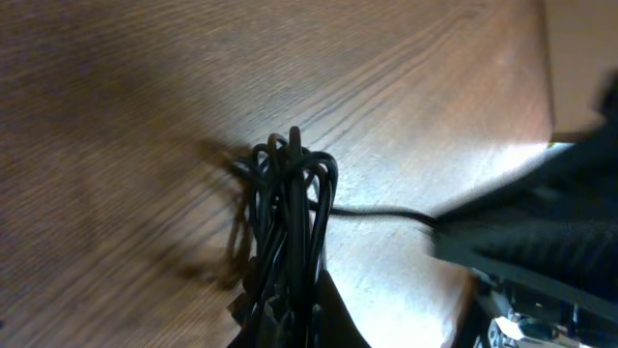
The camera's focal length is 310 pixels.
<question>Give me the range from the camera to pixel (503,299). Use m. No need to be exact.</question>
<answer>0.41 m</answer>
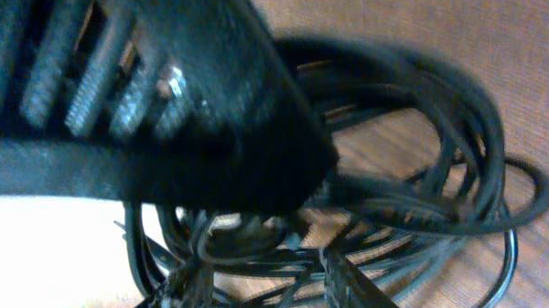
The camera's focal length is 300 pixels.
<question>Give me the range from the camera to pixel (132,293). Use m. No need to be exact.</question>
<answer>0.20 m</answer>
